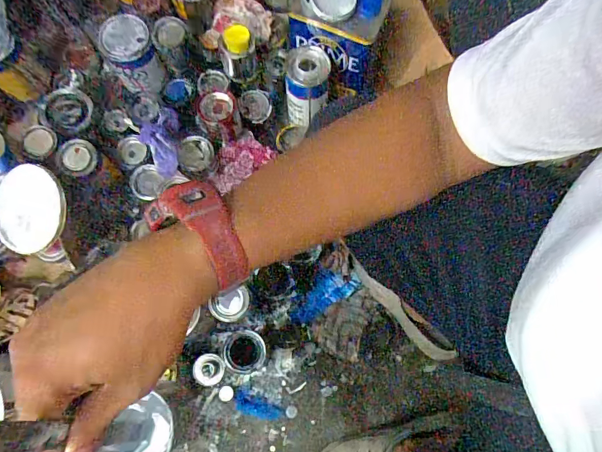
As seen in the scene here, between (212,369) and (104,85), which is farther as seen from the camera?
(104,85)

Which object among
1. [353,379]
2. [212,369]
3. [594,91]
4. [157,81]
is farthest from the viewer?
[157,81]

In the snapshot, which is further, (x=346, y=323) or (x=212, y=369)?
(x=346, y=323)

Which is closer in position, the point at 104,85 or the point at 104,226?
the point at 104,226

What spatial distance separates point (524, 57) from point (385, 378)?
2.134ft

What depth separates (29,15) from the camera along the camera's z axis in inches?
33.88

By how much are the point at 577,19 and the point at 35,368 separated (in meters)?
0.358

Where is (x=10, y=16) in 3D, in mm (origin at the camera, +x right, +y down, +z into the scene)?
(-560, -400, 842)

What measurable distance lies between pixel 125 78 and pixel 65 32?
174 mm

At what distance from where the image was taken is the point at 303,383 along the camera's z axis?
0.772 m

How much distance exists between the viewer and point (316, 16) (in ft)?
2.289

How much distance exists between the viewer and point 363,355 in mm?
782

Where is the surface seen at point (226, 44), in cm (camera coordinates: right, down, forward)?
(-13.6, -33.1, 78.9)

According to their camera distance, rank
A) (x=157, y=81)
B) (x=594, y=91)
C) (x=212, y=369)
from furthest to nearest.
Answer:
(x=157, y=81)
(x=212, y=369)
(x=594, y=91)

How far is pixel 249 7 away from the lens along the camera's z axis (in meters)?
0.908

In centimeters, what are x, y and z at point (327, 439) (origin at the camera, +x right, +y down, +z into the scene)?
(5.1, 41.2, 74.2)

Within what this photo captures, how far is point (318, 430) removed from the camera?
2.447ft

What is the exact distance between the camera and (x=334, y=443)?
2.418ft

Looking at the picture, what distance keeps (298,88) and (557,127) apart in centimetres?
54.6

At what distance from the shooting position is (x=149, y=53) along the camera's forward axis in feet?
2.742

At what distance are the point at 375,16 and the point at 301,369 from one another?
647 millimetres

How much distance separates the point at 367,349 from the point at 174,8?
843 mm

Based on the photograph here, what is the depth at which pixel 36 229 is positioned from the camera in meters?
0.707
